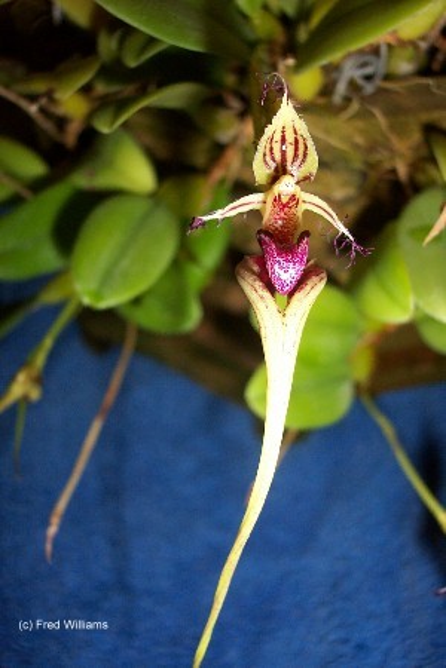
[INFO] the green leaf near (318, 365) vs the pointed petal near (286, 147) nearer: pointed petal
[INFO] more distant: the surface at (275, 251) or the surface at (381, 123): surface at (381, 123)
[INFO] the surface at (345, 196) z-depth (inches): 12.4
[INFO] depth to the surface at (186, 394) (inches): 16.0
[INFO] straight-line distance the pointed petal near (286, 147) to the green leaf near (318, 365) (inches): 4.0
